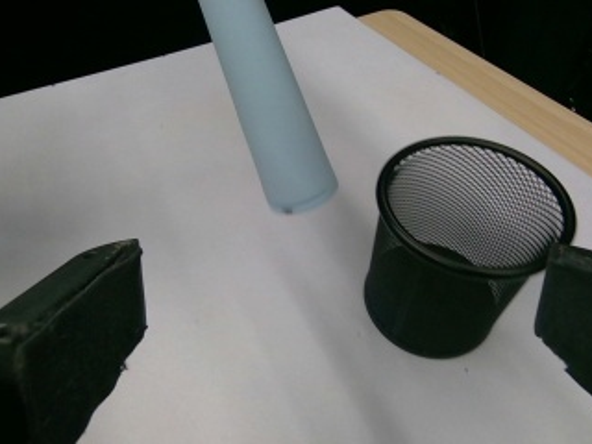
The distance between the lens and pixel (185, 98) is 42.2 centimeters.
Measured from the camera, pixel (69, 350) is 6.3 centimeters away.
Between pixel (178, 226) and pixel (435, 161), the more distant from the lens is pixel (178, 226).
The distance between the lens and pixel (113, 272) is 7.5 centimeters.
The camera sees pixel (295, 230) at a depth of 30.5 centimeters.
